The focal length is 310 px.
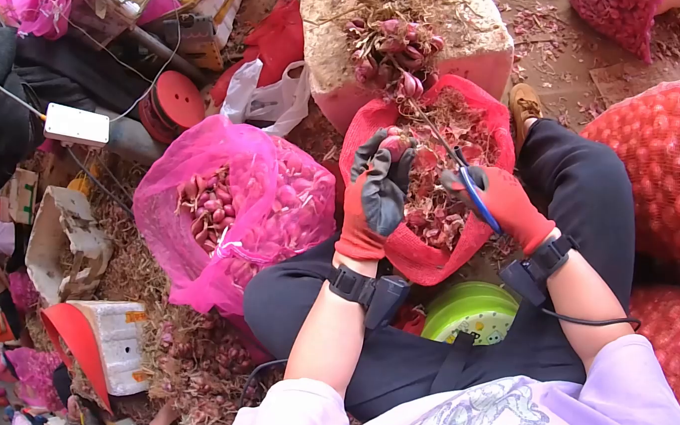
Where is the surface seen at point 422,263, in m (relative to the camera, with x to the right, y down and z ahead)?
(0.148, 0.094, 0.537)

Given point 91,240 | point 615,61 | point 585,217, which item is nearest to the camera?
point 585,217

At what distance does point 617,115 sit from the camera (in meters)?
0.435

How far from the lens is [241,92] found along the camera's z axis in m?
0.894

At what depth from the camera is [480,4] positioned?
1.654ft

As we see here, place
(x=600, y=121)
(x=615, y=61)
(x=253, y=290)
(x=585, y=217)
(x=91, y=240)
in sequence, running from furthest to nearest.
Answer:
(x=91, y=240)
(x=615, y=61)
(x=600, y=121)
(x=253, y=290)
(x=585, y=217)

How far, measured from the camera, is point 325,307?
363 mm

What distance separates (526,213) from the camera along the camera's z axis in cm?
32.0

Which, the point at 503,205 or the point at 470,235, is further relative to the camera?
the point at 470,235

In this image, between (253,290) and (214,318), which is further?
(214,318)

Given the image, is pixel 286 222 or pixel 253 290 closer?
pixel 253 290

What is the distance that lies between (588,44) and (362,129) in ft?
3.217

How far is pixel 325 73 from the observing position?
59.9 centimetres

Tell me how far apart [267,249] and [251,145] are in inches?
7.72

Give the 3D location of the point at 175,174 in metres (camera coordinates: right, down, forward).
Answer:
(-0.330, -0.066, 0.541)

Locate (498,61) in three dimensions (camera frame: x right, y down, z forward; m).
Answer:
(0.338, -0.318, 0.530)

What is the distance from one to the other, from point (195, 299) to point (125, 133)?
2.499 ft

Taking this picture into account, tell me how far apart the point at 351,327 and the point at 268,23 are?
118.5cm

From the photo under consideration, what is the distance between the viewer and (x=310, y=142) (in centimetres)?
92.9

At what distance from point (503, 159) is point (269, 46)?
878 mm

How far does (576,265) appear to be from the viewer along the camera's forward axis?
26.9 centimetres

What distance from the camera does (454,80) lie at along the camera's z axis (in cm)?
50.9

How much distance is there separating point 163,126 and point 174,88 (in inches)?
6.11
